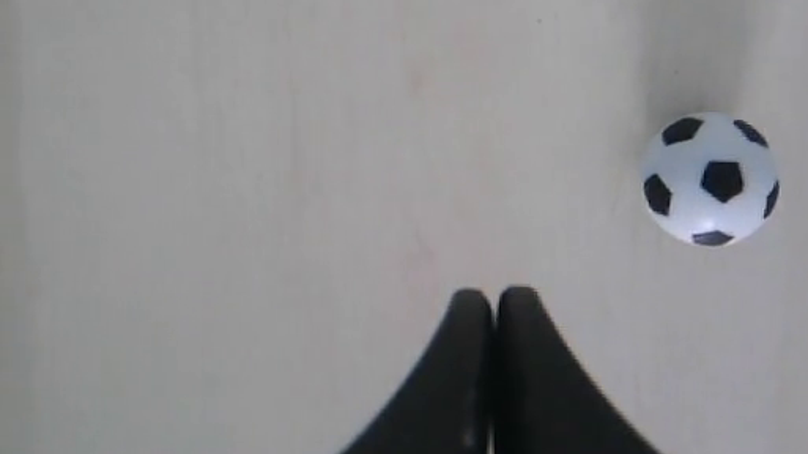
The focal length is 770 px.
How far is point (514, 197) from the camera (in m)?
0.22
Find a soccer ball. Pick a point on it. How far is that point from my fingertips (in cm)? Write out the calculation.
Where the fingertips would meet: pixel (498, 344), depth ≈ 12.0 cm
Soccer ball: pixel (712, 186), depth ≈ 19.2 cm
Ahead = object depth - fingertip depth = 19.2 - 12.0 = 7.2 cm
Right of the fingertips ≈ 5.3 cm
Down from the fingertips ≈ -2.0 cm
Straight-line distance = sqrt(ahead^2 + right^2 + down^2) = sqrt(7.2^2 + 5.3^2 + (-2.0)^2) = 9.2 cm
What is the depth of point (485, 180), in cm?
22.2
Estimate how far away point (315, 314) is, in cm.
22.4
